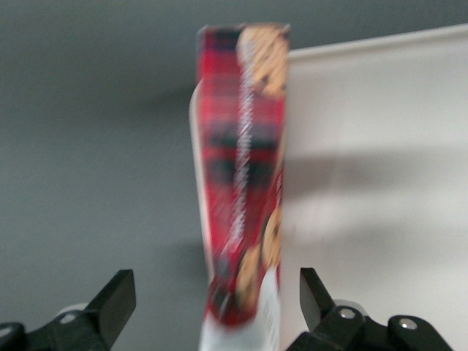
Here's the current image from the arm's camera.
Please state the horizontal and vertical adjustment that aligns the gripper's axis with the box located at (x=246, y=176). The planar move that aligns the end effector with the box located at (x=246, y=176) is 17 millimeters right and 56 millimeters up.
